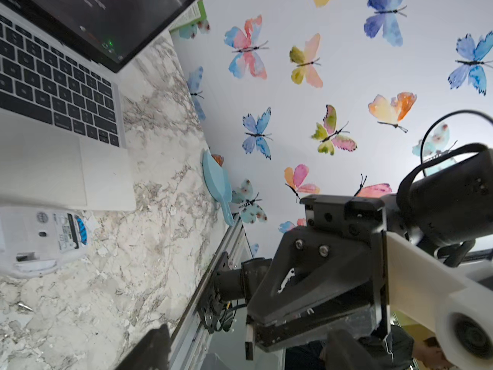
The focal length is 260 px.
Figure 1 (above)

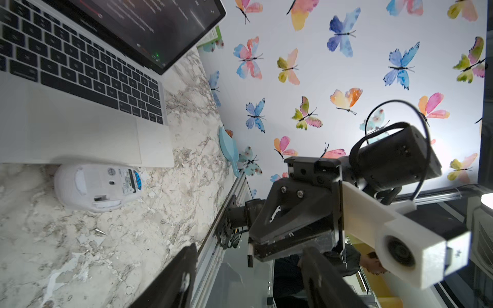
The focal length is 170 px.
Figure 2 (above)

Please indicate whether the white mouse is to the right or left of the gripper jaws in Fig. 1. left
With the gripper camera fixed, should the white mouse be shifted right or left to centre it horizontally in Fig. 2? right
